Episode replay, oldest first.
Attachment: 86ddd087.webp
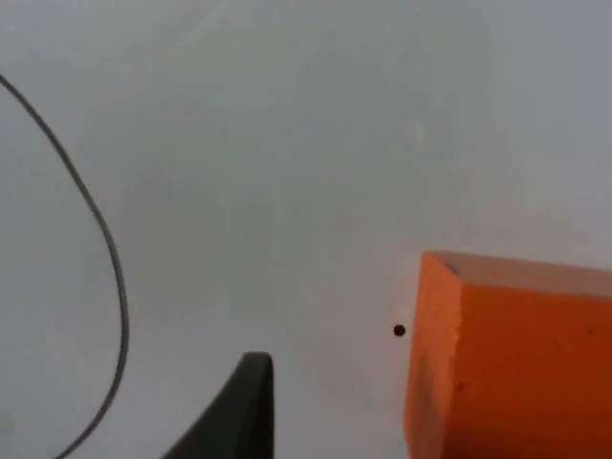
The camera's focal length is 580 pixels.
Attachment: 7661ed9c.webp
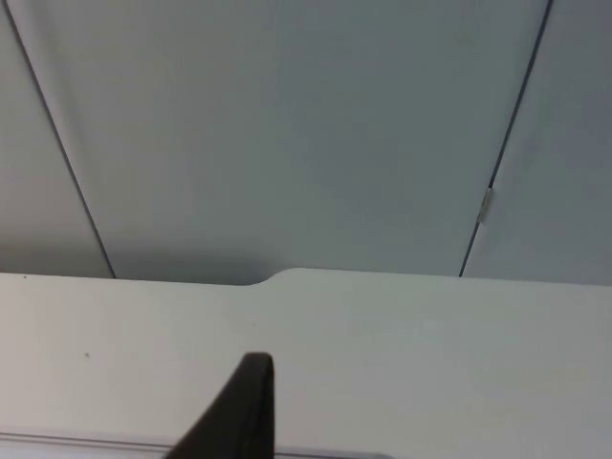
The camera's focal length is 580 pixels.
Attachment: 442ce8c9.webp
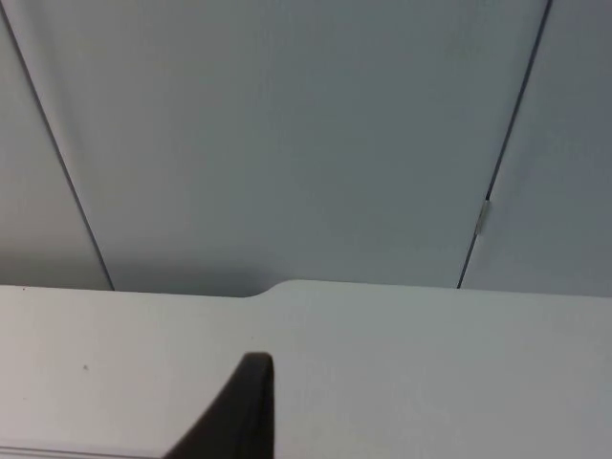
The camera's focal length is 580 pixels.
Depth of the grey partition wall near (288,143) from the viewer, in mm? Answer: It's about 535mm away.
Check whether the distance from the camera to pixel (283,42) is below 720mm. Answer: Yes.
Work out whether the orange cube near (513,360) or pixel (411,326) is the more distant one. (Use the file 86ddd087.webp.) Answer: Pixel (411,326) lies farther out.
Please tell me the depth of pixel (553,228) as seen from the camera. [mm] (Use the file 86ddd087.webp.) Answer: The camera is 156mm from pixel (553,228).
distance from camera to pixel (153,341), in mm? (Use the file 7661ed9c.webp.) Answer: About 603mm from the camera.
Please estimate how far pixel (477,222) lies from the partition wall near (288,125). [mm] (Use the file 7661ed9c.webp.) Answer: Roughly 222mm in a straight line.
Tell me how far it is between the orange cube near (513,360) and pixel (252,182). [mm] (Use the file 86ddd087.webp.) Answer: About 85mm apart.
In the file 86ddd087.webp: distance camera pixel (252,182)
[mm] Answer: Roughly 162mm.
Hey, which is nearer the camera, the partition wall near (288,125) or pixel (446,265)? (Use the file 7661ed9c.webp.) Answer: The partition wall near (288,125) is the nearer one.
